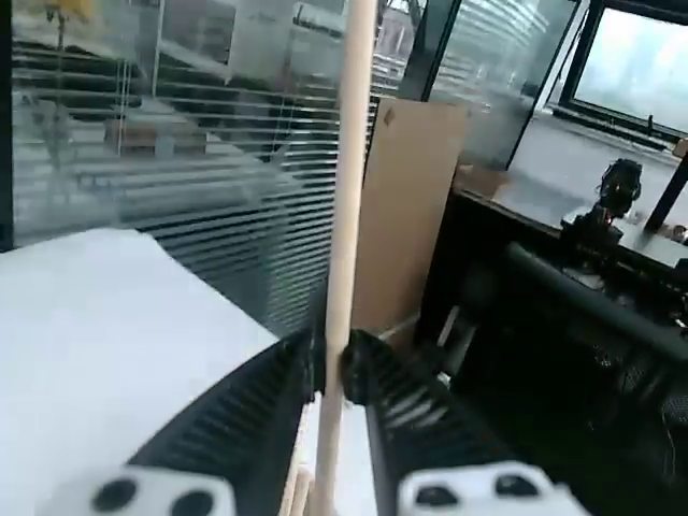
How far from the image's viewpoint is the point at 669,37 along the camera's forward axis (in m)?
2.066

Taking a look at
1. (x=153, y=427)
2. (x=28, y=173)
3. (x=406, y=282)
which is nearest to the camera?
(x=153, y=427)

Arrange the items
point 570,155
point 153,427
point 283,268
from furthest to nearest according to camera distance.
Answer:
1. point 570,155
2. point 283,268
3. point 153,427

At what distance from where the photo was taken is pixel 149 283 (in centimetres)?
63.9

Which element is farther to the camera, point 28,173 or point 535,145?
point 535,145

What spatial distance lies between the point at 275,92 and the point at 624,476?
0.845 meters

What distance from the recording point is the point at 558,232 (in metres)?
1.626

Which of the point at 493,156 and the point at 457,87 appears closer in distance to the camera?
the point at 457,87

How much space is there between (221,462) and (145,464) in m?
0.012

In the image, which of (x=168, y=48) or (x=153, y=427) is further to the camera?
(x=168, y=48)

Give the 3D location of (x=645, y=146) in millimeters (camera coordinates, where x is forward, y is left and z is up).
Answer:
(2138, -1270, 491)

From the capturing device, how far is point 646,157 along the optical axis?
7.023 feet

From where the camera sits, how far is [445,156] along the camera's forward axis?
1.588 m

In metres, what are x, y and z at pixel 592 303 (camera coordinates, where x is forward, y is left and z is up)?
(0.537, -0.261, -0.050)

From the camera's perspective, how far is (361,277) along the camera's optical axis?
1.433 m

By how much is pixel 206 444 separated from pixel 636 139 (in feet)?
8.246

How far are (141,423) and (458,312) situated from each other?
5.452 feet

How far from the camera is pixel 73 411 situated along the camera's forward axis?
43.5 centimetres

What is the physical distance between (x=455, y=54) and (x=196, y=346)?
127.7cm

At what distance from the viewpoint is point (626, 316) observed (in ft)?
1.720

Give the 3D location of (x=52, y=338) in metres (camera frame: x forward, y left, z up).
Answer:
(0.507, 0.317, -0.083)

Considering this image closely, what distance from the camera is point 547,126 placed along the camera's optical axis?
7.665 ft

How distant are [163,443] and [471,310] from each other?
6.439 feet
